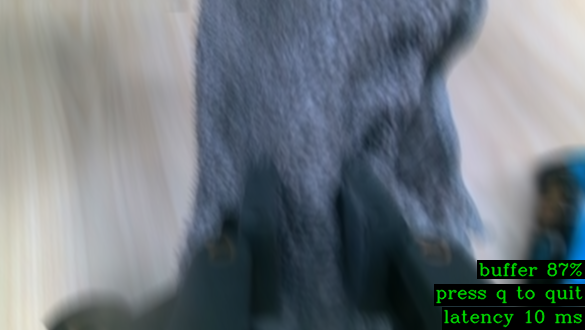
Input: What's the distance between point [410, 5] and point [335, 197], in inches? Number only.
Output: 1.9
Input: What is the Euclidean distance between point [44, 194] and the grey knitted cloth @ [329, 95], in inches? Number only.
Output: 6.8
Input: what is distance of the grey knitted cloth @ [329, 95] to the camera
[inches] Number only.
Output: 3.3
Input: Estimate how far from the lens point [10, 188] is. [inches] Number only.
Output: 7.4
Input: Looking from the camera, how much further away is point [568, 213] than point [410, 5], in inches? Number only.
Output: 1.5
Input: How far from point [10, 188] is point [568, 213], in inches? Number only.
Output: 9.9
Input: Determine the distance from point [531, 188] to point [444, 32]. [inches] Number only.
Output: 3.7
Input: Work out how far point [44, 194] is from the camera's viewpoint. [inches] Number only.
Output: 7.2
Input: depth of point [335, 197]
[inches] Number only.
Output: 3.2
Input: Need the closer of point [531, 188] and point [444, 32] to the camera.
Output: point [444, 32]
